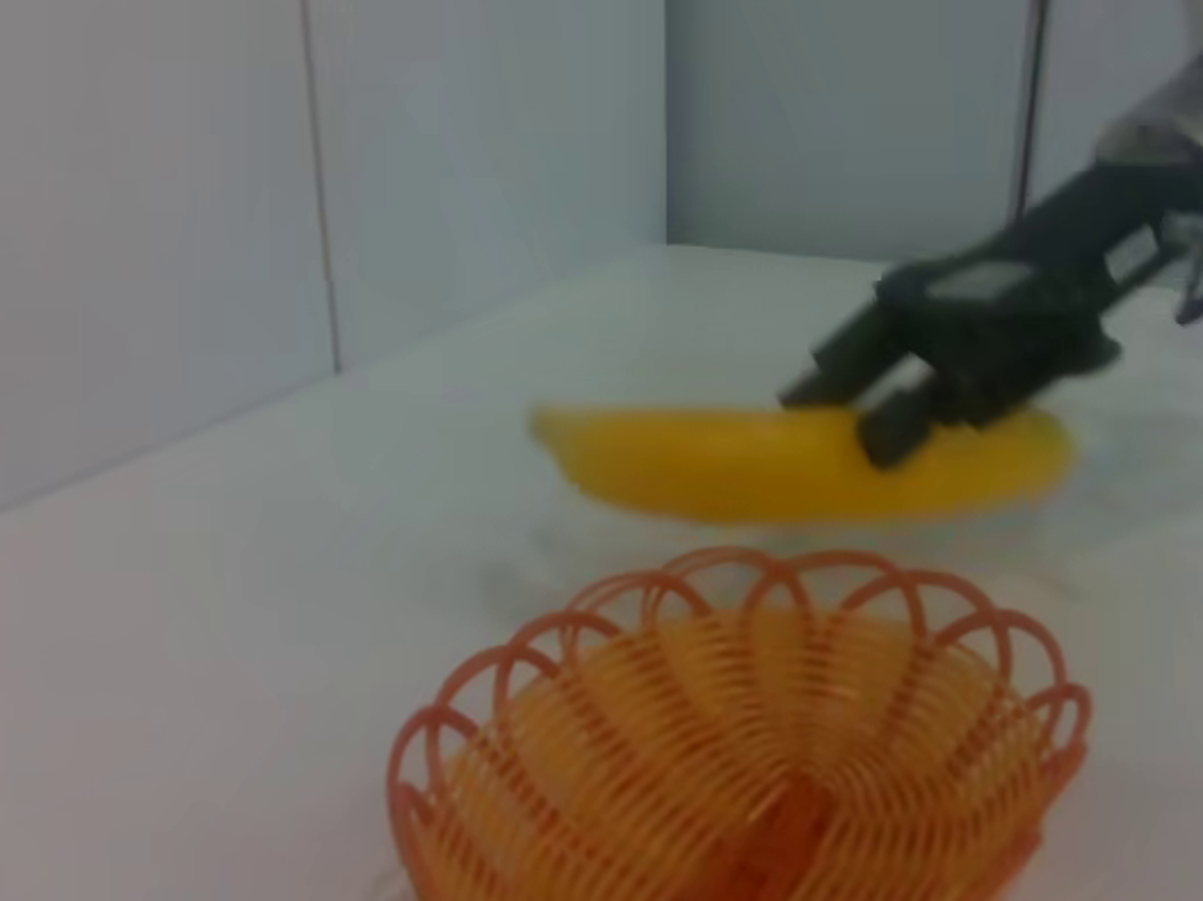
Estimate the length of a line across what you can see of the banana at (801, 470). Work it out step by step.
Physical size ≈ 3.3 cm
Endpoints: (801, 521), (802, 412)
Size in the image = √((802 − 801)² + (521 − 412)²) = 109 px
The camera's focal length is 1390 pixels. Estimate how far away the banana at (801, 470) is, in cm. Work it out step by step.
Distance = focal length × physical size / size in the image = 1390 × 3.3 / 109 = 42.1 cm
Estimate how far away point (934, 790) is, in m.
0.323
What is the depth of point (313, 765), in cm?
37.5
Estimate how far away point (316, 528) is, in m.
0.528
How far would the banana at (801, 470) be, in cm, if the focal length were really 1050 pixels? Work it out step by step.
Distance = focal length × physical size / size in the image = 1050 × 3.3 / 109 = 31.8 cm
